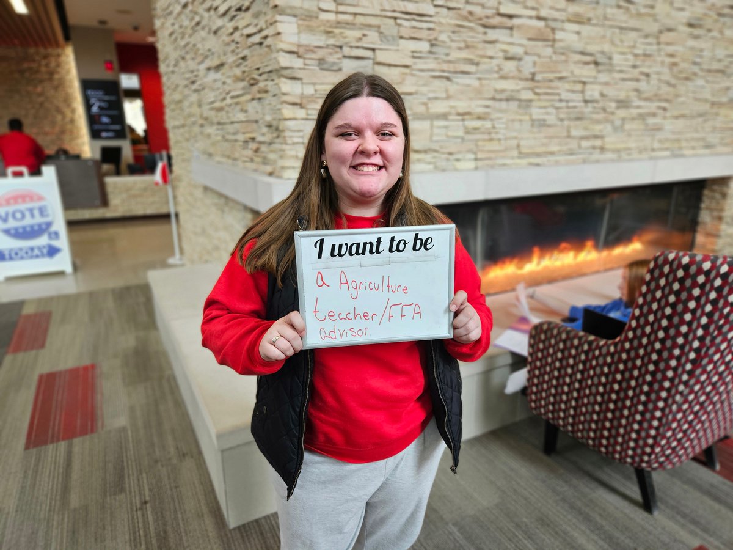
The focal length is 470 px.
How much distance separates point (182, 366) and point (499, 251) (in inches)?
81.4

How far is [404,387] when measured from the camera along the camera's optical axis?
1027mm

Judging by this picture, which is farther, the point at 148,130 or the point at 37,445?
the point at 148,130

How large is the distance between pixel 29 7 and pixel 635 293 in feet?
26.9

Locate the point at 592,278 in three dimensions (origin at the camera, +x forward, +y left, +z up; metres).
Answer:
(3.56, -1.71, -0.03)

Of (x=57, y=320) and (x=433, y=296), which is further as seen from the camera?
(x=57, y=320)

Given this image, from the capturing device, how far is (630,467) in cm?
204

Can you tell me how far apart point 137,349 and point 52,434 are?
0.92 meters

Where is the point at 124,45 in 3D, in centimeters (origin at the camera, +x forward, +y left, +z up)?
(1043, 534, 506)

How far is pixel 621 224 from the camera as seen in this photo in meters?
3.71

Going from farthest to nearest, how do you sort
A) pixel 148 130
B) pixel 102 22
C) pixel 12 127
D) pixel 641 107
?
pixel 148 130 → pixel 102 22 → pixel 12 127 → pixel 641 107

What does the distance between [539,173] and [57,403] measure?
9.74 feet

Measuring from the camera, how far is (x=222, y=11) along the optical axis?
8.17 feet

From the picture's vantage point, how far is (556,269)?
139 inches

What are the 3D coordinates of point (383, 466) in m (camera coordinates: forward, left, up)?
(1.06, -0.04, -0.43)

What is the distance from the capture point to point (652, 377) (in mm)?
1533

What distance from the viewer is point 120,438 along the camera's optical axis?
222cm

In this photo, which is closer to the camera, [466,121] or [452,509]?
[452,509]

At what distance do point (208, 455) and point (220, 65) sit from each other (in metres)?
2.13

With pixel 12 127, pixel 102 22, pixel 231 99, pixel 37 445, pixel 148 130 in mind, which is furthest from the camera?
pixel 148 130

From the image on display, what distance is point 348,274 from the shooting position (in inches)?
35.0

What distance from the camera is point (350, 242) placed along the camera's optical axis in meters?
0.87

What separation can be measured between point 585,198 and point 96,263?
5038 millimetres
